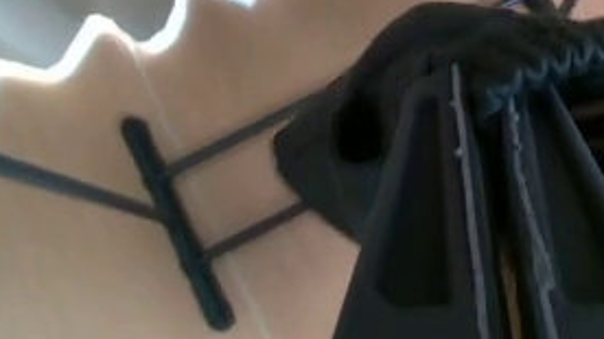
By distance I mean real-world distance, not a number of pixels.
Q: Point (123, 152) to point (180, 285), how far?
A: 0.27 m
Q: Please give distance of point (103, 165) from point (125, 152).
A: 0.04 m
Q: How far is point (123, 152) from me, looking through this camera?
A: 1.37 m
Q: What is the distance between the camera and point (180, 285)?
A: 1.31 m
